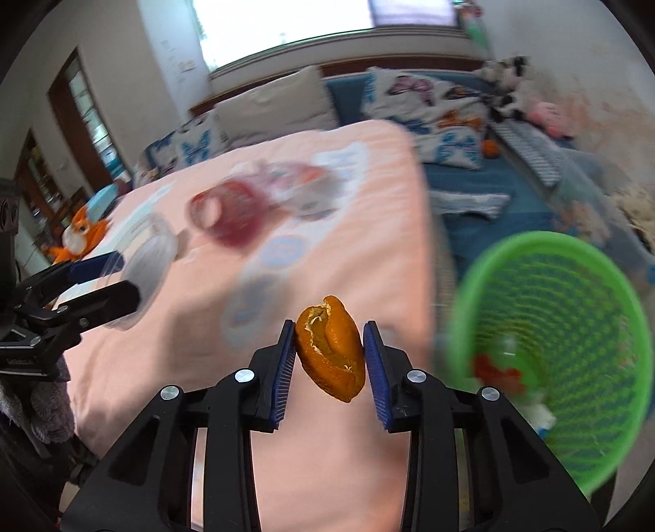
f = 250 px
Check whether the distance from the camera to the point at (365, 75) exceeds 0.6 metres.
(A) Yes (B) No
Answer: A
Which is nearer to us in this shot, the point at (348, 446) or the point at (334, 68)?
(A) the point at (334, 68) (B) the point at (348, 446)
Answer: B
Report the depth value at the point at (339, 211).
(A) 0.30 metres (B) 0.43 metres
Answer: A
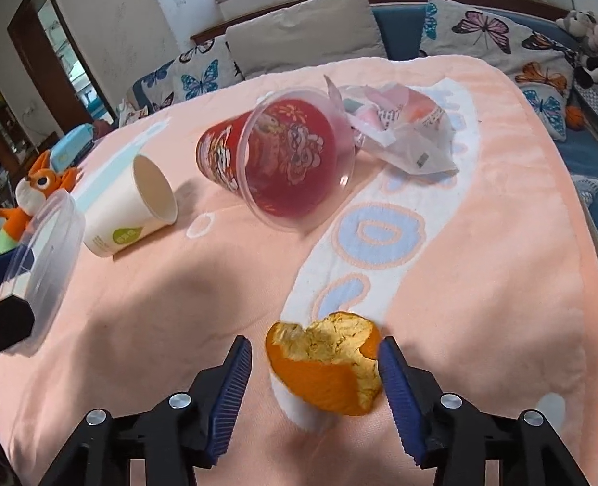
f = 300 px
Check whether the distance from the camera to the point at (183, 71) exceeds 0.67 metres.
(A) Yes (B) No
Answer: A
Which is nearer to us in this shot, the point at (158, 327) or the point at (83, 111)?
(A) the point at (158, 327) (B) the point at (83, 111)
Answer: A
Report the depth value at the point at (408, 270).
(A) 0.07 metres (B) 0.16 metres (C) 0.02 metres (D) 0.03 metres
Answer: B
